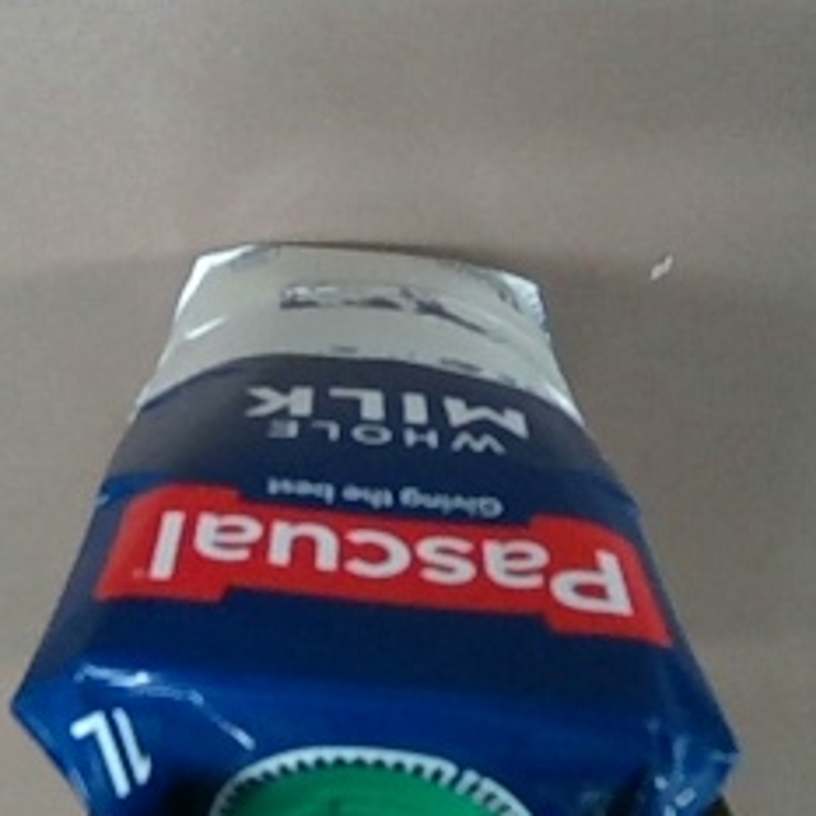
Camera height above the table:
11.5in
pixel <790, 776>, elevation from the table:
0.0in
